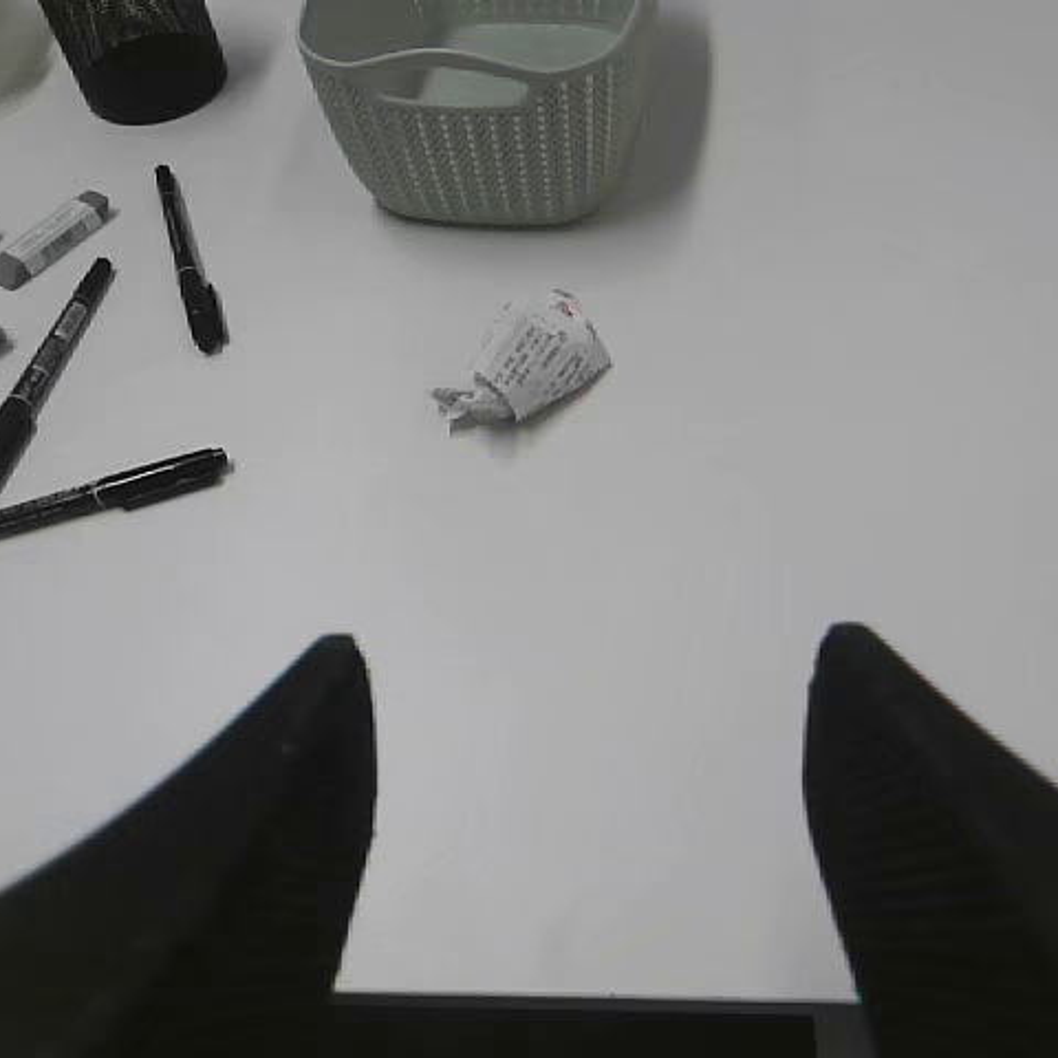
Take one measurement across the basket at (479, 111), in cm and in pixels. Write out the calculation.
Real size ≈ 13.9 cm
Edge pixels: (325, 112), (640, 112)
Apparent size = 640 − 325 = 315 px
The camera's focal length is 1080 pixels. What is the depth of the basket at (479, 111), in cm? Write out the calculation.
Distance from the camera = focal length × real size / apparent size = 1080 × 13.9 / 315 = 47.7 cm
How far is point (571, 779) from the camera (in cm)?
34.5
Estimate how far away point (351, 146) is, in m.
0.49
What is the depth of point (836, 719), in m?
0.11
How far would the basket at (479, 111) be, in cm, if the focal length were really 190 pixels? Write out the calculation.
Distance from the camera = focal length × real size / apparent size = 190 × 13.9 / 315 = 8.4 cm
